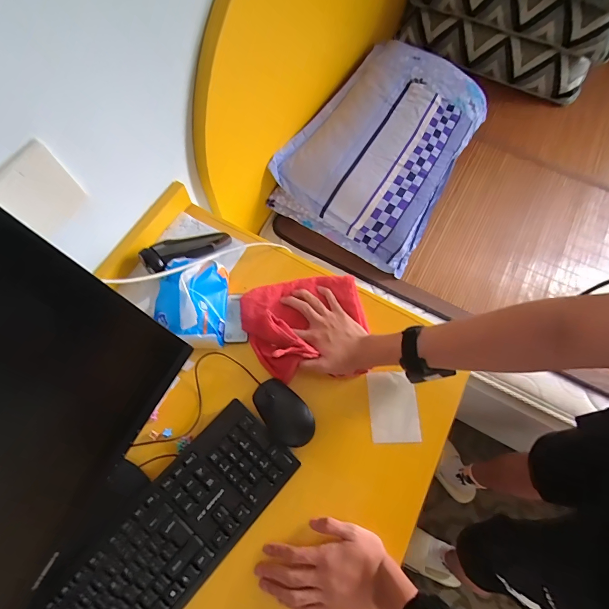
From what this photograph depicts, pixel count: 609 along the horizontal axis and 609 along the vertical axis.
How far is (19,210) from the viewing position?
1.246 feet

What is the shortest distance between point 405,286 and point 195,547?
2.438 ft

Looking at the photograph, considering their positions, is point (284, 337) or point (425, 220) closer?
point (284, 337)

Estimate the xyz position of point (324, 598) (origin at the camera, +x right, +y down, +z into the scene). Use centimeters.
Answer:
(2.4, 35.6, 41.1)

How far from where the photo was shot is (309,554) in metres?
0.428

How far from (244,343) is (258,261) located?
17.0 centimetres

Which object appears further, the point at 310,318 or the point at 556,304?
the point at 310,318

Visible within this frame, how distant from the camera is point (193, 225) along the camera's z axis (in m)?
0.637

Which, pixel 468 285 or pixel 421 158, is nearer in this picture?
pixel 421 158

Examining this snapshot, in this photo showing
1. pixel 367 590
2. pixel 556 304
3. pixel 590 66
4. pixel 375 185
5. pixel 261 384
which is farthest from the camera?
pixel 590 66

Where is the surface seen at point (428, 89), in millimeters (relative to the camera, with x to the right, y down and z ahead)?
(340, -592, 931)

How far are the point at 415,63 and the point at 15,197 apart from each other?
40.74 inches

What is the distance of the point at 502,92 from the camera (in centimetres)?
108.7

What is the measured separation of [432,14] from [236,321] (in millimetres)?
1254

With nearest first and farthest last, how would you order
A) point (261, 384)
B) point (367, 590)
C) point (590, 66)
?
point (367, 590)
point (261, 384)
point (590, 66)

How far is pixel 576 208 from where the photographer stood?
101.3 cm

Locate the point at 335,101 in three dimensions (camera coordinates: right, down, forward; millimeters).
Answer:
(92, -612, 1020)

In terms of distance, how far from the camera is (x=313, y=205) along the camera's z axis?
0.912 metres

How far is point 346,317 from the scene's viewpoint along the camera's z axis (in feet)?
1.786

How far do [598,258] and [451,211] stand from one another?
42.0cm

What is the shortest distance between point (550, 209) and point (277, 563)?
1.147 metres

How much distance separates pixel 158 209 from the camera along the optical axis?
1.996 feet

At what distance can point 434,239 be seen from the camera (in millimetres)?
1014
